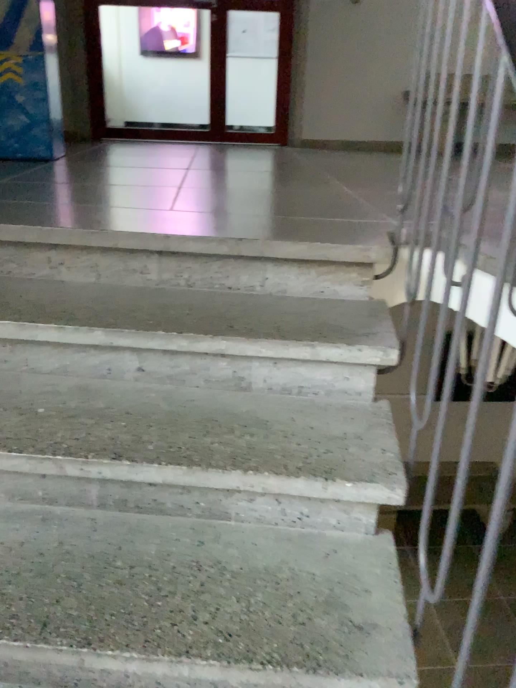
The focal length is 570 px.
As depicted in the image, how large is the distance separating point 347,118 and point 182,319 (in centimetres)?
393

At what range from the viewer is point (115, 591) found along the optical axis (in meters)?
1.06

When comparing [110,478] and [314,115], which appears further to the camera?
[314,115]

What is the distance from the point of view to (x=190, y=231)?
5.41 ft

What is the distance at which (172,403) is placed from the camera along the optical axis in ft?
4.57

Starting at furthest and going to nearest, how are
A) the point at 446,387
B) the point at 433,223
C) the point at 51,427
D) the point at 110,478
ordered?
the point at 51,427 > the point at 110,478 > the point at 433,223 > the point at 446,387

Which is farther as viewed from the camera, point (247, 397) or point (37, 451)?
point (247, 397)

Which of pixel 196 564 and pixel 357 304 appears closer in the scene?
pixel 196 564

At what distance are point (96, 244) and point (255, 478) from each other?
34.3 inches

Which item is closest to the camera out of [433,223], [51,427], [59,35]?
[433,223]

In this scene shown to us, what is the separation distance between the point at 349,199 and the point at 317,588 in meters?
1.60

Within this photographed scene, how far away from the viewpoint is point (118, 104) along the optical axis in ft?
15.9

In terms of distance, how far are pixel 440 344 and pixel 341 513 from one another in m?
0.42

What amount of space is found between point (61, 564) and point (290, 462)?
490 millimetres

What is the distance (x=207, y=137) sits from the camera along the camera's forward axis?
495 cm

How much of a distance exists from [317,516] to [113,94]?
4.54 metres

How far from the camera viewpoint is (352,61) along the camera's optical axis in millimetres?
4723

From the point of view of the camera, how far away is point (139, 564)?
112 cm

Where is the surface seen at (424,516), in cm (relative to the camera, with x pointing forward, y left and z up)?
(98, -29, -31)

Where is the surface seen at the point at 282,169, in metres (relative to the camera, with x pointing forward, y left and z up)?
(3.31, -0.15, 0.96)

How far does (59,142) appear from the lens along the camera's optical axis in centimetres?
318

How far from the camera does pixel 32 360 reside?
1.48 metres

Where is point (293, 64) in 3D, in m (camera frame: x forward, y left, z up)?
(4.72, -0.30, 2.24)
